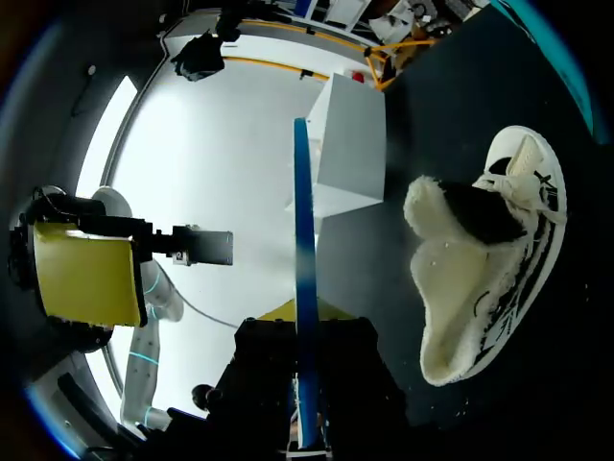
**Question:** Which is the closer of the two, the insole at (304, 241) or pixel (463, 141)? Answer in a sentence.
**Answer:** Between the insole at (304, 241) and pixel (463, 141), the one more in the foreground is the insole at (304, 241).

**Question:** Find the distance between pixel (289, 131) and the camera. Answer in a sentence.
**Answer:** The picture puts pixel (289, 131) at a depth of 1.59 metres.

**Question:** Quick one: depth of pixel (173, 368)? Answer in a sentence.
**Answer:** Pixel (173, 368) is at a depth of 1.26 metres.

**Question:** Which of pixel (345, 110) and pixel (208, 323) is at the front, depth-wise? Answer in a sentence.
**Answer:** Between pixel (345, 110) and pixel (208, 323), the one that comes first in depth is pixel (345, 110).

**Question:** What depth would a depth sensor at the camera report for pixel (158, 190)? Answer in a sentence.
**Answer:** The camera's distance to pixel (158, 190) comes out to 1.35 metres.

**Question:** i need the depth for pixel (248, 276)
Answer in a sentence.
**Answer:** The camera sees pixel (248, 276) at a depth of 1.55 metres.

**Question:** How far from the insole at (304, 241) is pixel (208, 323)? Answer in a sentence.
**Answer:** In the real scene, pixel (208, 323) and the insole at (304, 241) are separated by 1.69 metres, point to point.

